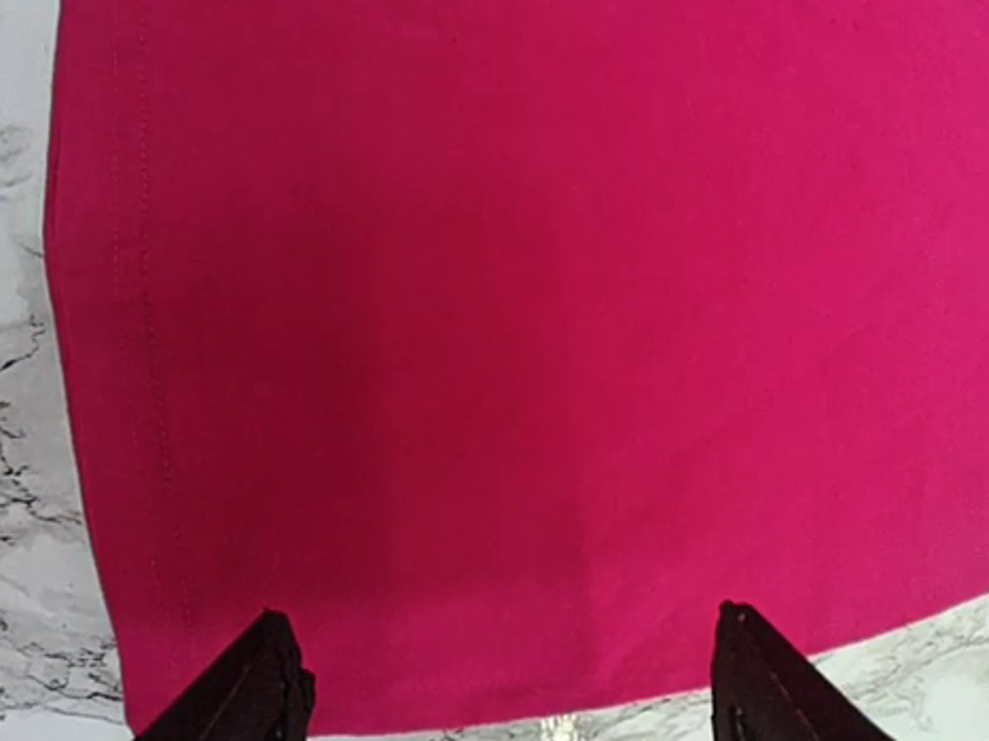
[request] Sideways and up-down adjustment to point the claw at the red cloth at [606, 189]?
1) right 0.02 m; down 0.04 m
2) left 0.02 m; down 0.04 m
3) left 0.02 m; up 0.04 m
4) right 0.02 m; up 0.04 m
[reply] 4) right 0.02 m; up 0.04 m
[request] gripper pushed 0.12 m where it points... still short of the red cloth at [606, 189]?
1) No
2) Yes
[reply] 1) No
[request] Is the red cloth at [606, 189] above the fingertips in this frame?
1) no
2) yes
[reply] 2) yes
